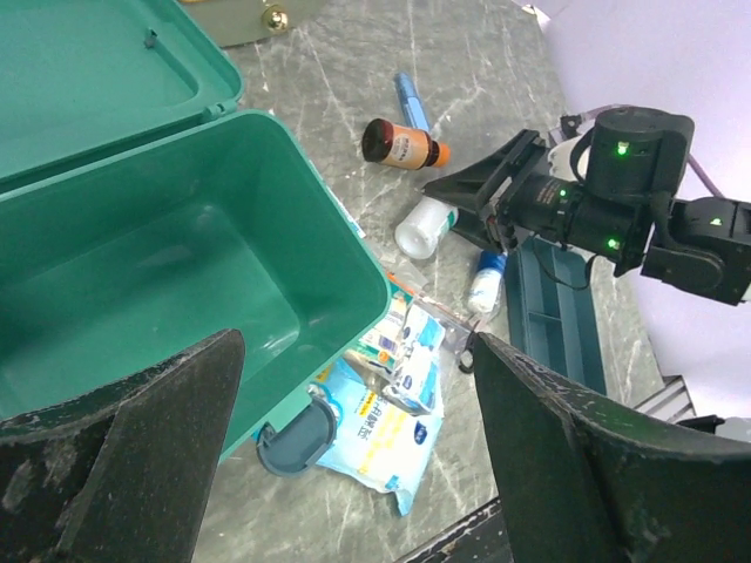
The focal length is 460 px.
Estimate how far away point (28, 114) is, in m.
0.25
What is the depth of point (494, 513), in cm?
47.0
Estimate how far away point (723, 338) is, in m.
0.73
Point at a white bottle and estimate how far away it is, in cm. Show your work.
Pixel: (431, 219)
Opposite edges: (404, 253), (442, 202)
Apparent size = √((442 - 404)² + (253 - 202)²) = 64 px
True size ≈ 6.6 cm
Distance = focal length × true size / apparent size = 460 × 6.6 / 64 = 47.4 cm
